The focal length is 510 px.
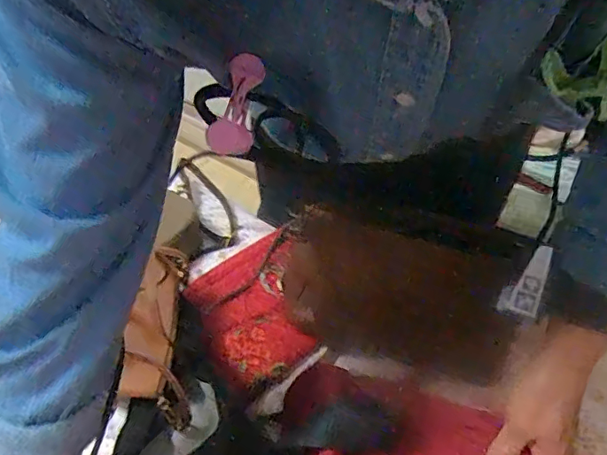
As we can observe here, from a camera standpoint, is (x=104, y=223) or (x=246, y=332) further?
(x=246, y=332)

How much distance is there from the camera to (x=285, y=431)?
0.568 m

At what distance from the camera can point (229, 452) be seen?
0.566 meters

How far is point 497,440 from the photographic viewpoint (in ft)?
1.529

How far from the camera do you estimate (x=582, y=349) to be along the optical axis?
45.6cm

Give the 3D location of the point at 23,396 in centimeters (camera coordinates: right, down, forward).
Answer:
(-19.6, 11.8, 34.4)

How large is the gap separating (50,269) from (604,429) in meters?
0.567

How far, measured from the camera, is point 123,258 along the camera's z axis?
1.107 ft

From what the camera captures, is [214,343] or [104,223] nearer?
[104,223]

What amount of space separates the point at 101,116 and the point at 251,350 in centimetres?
43.3

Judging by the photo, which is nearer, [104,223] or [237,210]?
[104,223]

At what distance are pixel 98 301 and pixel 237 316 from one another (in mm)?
348

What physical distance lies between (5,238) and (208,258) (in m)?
0.477

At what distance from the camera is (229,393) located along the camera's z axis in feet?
1.968

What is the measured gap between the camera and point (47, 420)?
359 mm

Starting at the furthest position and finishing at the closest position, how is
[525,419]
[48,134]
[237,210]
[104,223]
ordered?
[237,210]
[525,419]
[104,223]
[48,134]

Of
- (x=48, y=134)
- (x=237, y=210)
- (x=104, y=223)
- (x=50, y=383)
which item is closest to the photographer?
(x=48, y=134)

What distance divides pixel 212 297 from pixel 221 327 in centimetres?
6.2

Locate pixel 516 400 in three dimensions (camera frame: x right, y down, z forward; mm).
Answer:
(186, 153, 464)

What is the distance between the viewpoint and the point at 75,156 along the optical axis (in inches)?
11.00

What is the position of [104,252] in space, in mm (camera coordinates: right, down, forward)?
(-129, 16, 322)

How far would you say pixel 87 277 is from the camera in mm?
323

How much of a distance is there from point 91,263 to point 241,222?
541 millimetres
